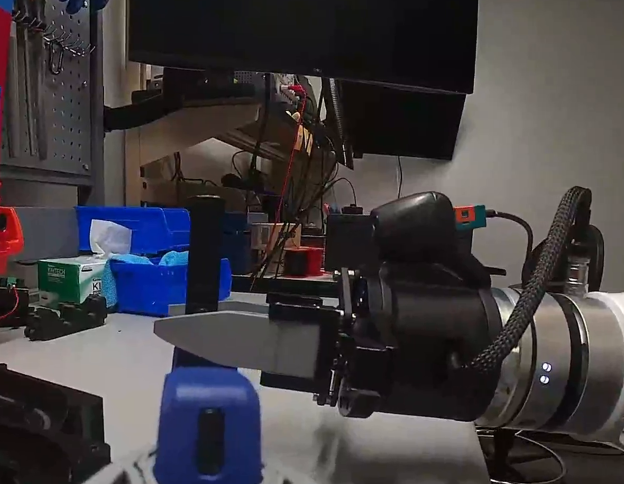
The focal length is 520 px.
From the camera's viewpoint, the farther of the point at x=256, y=171 and the point at x=101, y=169 is the point at x=256, y=171.
The camera sees the point at x=579, y=120 at a depth of 8.3 feet.
Relative to the camera, the point at x=620, y=97 sits at a depth of 8.2 feet.
The scene depth at the point at x=609, y=53 is 8.2 feet.
The estimated depth of the point at x=354, y=217 from the camera is 4.0 feet.
The photo places the point at x=523, y=399 at a depth of 0.8 feet.
